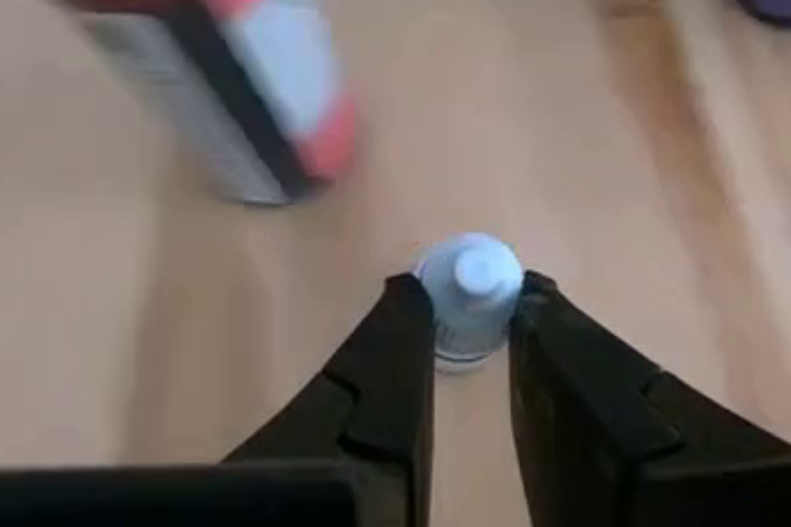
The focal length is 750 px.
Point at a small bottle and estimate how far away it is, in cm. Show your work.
Pixel: (467, 288)
Endpoints: (458, 234), (491, 354)
Apparent size = sqrt((491 - 458)^2 + (354 - 234)^2) = 124 px
Physical size: about 1.7 cm
Distance from the camera = focal length * physical size / apparent size = 750 * 1.7 / 124 = 10.3 cm
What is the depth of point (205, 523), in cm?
3.5
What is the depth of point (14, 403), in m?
0.13
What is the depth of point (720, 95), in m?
0.15
